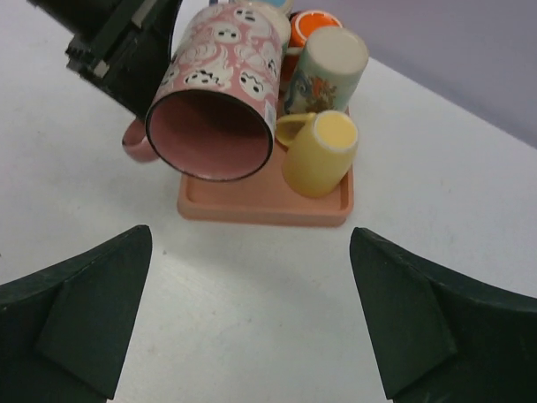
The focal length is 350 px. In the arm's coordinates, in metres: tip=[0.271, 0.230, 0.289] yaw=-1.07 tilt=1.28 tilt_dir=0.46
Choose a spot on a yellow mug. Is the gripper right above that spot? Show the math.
Yellow mug: pixel (321, 141)
Spot straight below the gripper: (218, 303)
Error right in the picture ≈ 0.100 m
Error up in the picture ≈ 0.160 m
Picture right, in the arm's axes = (cos(yaw), sin(yaw)) = (cos(-1.07), sin(-1.07)) = (0.480, -0.877)
Picture up, in the arm's axes = (-sin(yaw), cos(yaw)) = (0.877, 0.480)
Move = error right × picture right + error up × picture up = 0.100 × (0.480, -0.877) + 0.160 × (0.877, 0.480) = (0.188, -0.011) m
Goal = tip + move = (0.271, 0.230) + (0.188, -0.011) = (0.459, 0.219) m
Length of the move = √(0.188² + (-0.011)²) = 0.188 m
Lined up (within 0.02 m)? 0.188 ≥ 0.02, so no
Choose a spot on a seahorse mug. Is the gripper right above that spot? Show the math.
Seahorse mug: pixel (210, 120)
Spot straight below the gripper: (218, 303)
Error right in the picture ≈ -0.021 m
Error up in the picture ≈ 0.122 m
Picture right, in the arm's axes = (cos(yaw), sin(yaw)) = (cos(-1.07), sin(-1.07)) = (0.480, -0.877)
Picture up, in the arm's axes = (-sin(yaw), cos(yaw)) = (0.877, 0.480)
Move = error right × picture right + error up × picture up = -0.021 × (0.480, -0.877) + 0.122 × (0.877, 0.480) = (0.097, 0.077) m
Goal = tip + move = (0.271, 0.230) + (0.097, 0.077) = (0.368, 0.307) m
Length of the move = √(0.097² + 0.077²) = 0.124 m
Lined up (within 0.02 m)? 0.124 ≥ 0.02, so no
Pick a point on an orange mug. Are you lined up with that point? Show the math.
Orange mug: pixel (308, 20)
Spot straight below the gripper: (218, 303)
Error right in the picture ≈ 0.103 m
Error up in the picture ≈ 0.364 m
Picture right, in the arm's axes = (cos(yaw), sin(yaw)) = (cos(-1.07), sin(-1.07)) = (0.480, -0.877)
Picture up, in the arm's axes = (-sin(yaw), cos(yaw)) = (0.877, 0.480)
Move = error right × picture right + error up × picture up = 0.103 × (0.480, -0.877) + 0.364 × (0.877, 0.480) = (0.369, 0.084) m
Goal = tip + move = (0.271, 0.230) + (0.369, 0.084) = (0.640, 0.314) m
Length of the move = √(0.369² + 0.084²) = 0.378 m
Lined up (within 0.02 m)? 0.378 ≥ 0.02, so no
